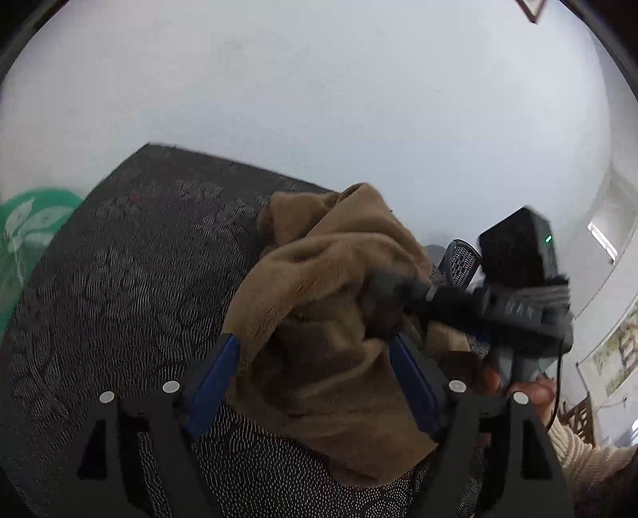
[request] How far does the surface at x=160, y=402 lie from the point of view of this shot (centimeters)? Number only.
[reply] 6.0
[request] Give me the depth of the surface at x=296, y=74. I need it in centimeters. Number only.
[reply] 44.6
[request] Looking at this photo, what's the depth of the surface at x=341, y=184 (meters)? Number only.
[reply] 0.698
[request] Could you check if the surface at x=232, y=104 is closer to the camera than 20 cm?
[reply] no
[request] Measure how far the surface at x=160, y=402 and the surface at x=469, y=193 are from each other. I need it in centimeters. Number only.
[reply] 108.1
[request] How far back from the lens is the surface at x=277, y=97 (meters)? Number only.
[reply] 0.482
